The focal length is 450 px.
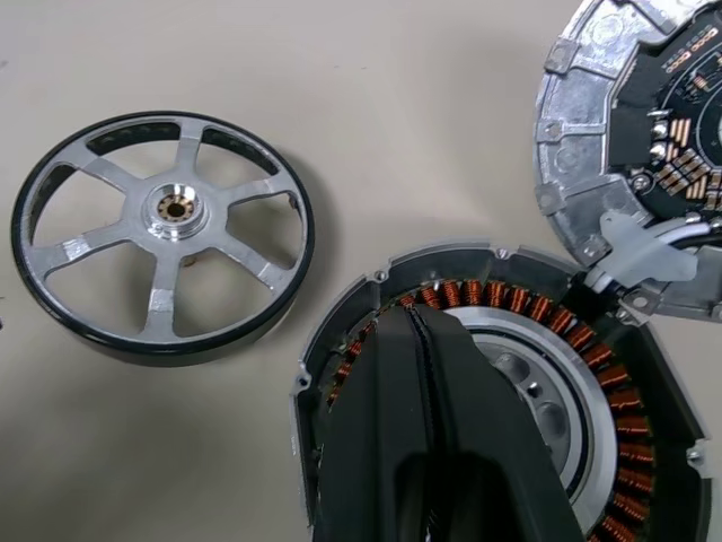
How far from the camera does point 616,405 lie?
0.365ft

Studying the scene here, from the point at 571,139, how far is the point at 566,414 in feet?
0.228

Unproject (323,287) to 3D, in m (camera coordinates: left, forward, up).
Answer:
(0.012, 0.150, -0.004)

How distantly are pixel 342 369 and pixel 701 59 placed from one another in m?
0.112

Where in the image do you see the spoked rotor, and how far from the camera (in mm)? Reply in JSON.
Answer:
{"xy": [164, 230], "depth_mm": 124}

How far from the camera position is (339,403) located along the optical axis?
0.068m

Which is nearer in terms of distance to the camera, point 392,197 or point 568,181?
point 568,181

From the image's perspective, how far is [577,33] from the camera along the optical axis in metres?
0.108

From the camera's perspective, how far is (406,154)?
0.179 meters

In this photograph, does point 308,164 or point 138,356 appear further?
point 308,164

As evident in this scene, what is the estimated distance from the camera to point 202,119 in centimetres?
14.6

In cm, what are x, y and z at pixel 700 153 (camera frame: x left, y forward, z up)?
(-8.1, 10.6, 2.9)

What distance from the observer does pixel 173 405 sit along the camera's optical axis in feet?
0.428

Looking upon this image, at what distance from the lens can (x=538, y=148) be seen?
119 millimetres

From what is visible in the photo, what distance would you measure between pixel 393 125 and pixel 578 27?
8.7 centimetres

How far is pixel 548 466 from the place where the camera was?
0.059 metres

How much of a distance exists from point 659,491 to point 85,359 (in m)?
0.159

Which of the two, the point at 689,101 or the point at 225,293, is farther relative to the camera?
the point at 225,293
